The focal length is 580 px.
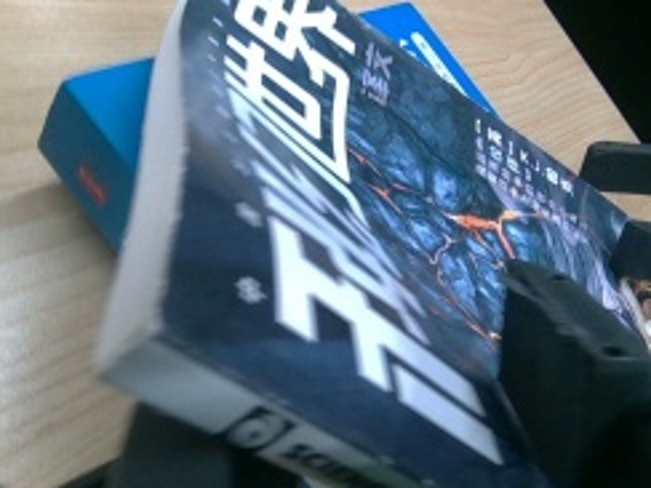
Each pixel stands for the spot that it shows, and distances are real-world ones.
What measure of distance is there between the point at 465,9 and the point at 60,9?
278mm

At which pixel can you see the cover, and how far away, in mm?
[356, 196], 155 mm

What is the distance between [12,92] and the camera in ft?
0.598

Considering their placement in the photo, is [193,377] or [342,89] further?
[342,89]

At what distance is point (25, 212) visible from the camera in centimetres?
16.8

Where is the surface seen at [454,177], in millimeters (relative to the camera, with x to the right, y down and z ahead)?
(44, -23, 198)

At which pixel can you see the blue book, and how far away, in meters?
(81, 156), 0.148 meters

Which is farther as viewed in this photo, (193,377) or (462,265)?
(462,265)

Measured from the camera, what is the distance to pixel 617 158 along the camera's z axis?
0.275 meters

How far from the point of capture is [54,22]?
8.01 inches

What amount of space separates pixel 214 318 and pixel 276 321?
1.9 centimetres

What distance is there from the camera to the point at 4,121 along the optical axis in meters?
0.177

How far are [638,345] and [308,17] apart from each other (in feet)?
0.496

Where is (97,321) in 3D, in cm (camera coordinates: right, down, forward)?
(-6.4, 2.2, 16.4)

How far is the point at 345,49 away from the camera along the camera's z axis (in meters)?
0.193

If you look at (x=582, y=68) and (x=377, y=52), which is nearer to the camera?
(x=377, y=52)

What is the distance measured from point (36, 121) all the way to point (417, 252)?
123 millimetres

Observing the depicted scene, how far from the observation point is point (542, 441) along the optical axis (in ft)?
0.265

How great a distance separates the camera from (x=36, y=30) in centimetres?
19.8
